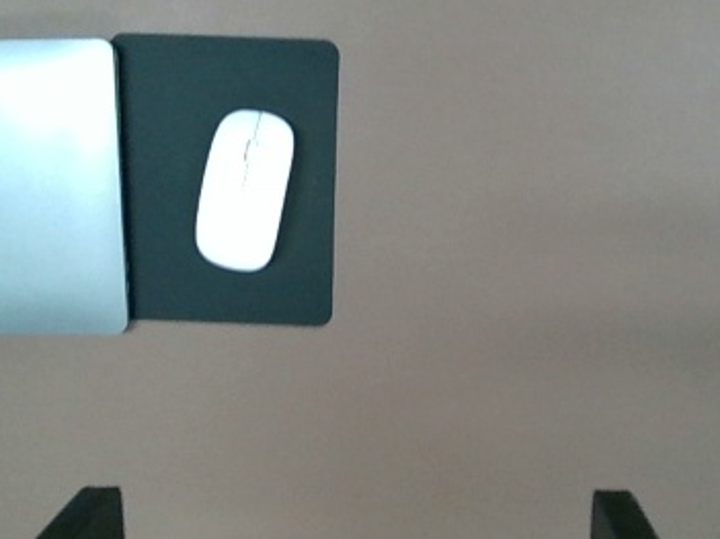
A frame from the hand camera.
From the viewpoint of this photo, pixel <236, 320> is 59.7 cm away.
Pixel <390, 453> has a depth from the camera of 61.1 cm.
From the lens, pixel <21, 197> is about 57.7 cm away.
